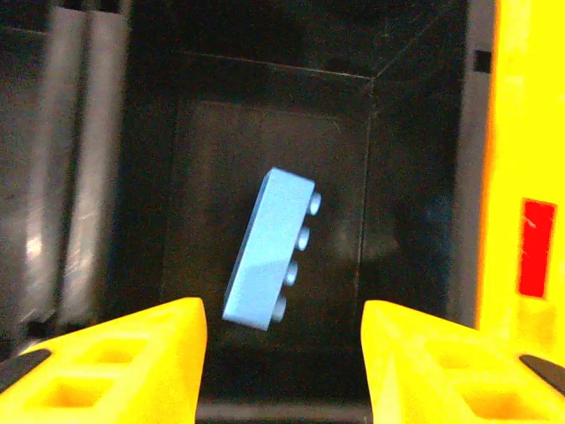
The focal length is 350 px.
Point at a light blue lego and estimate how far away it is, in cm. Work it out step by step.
Position in the image: (269, 250)
Edges: (247, 325), (296, 175)
Size in the image = √((296 − 247)² + (325 − 175)²) = 158 px
Real size ≈ 6.5 cm
Depth = focal length × real size / size in the image = 350 × 6.5 / 158 = 14.4 cm
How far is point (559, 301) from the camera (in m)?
0.192
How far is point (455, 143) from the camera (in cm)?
10.9
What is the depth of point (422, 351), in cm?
6.6
